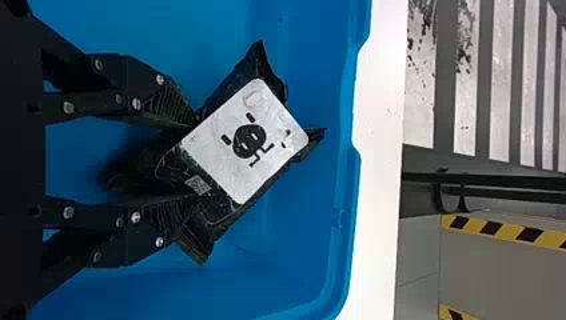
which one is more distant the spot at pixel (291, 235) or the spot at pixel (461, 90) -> spot at pixel (461, 90)
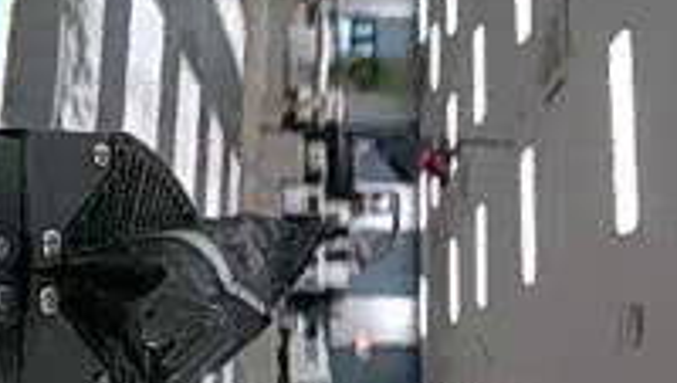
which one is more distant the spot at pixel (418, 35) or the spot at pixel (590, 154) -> spot at pixel (418, 35)
